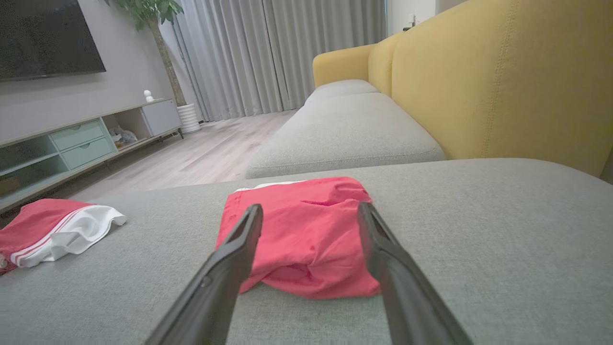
Query: closest to cam between pixel 144,207 and pixel 94,100?
Result: Pixel 144,207.
Query: checking depth order, pixel 203,131 or pixel 283,137 nearer the camera?
Result: Pixel 283,137.
Query: Estimate how far from the lens pixel 236,35 is.
Result: 129.9 inches.
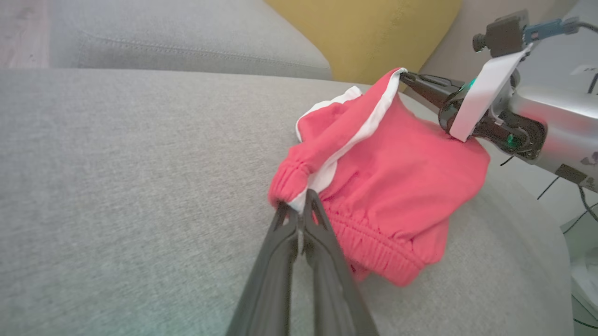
Query: closest to cam between pixel 232,169 and pixel 532,150?
Result: Pixel 232,169.
Query: checking depth order, pixel 145,87 or pixel 213,157 nearer the camera?
Result: Pixel 213,157.
Query: Estimate how far from the lens pixel 445,101 is.
Result: 10.2 inches.
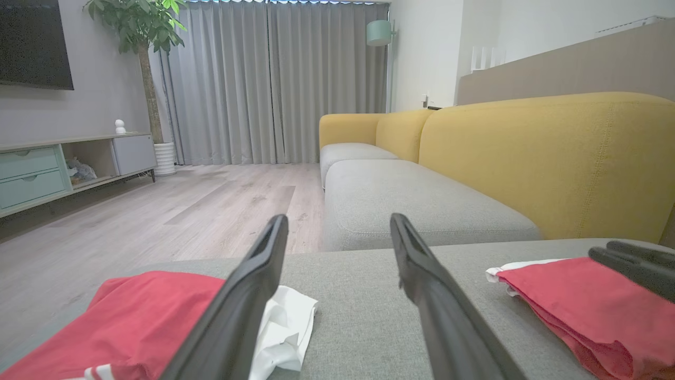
Query: closest to cam between pixel 161,233 and pixel 523,315?
Result: Pixel 523,315.
Query: checking depth order, pixel 248,51 or pixel 238,366 nearer the camera?
Result: Pixel 238,366.
Query: Estimate how far from the lens pixel 211,141 is.
Result: 139.2 inches.
